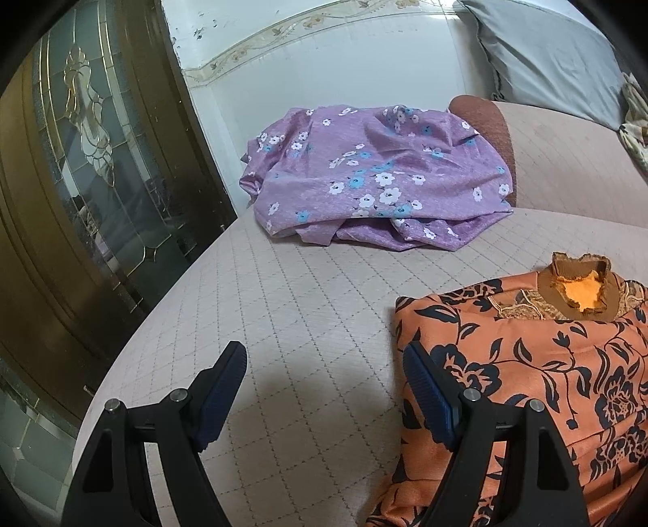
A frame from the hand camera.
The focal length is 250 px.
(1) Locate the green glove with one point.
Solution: I can't spot any green glove.
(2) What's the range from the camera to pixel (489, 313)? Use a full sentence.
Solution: The estimated depth of pixel (489, 313) from the camera is 203 mm.
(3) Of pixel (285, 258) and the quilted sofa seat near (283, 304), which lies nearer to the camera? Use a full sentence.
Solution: Of pixel (285, 258) and the quilted sofa seat near (283, 304), the one in front from the camera's view is the quilted sofa seat near (283, 304).
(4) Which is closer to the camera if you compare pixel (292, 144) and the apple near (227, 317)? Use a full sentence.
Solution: I don't see an apple.
